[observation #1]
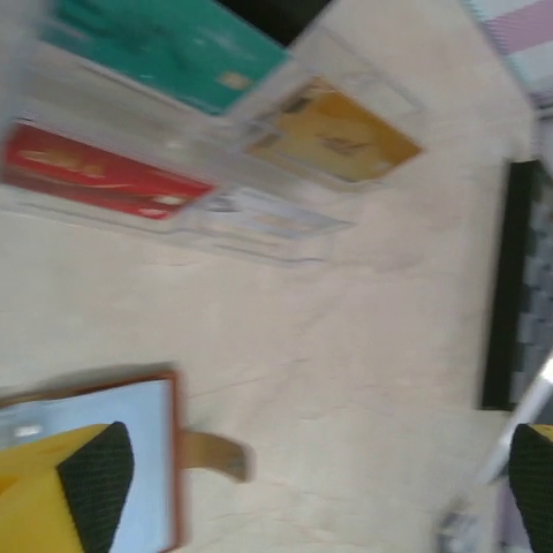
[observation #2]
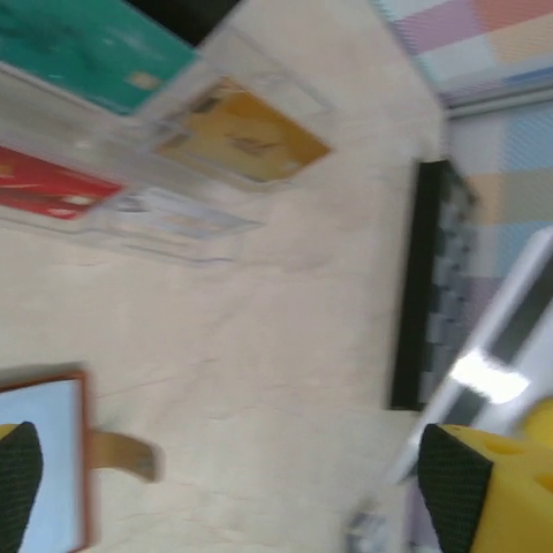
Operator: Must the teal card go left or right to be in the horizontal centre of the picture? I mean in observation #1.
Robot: right
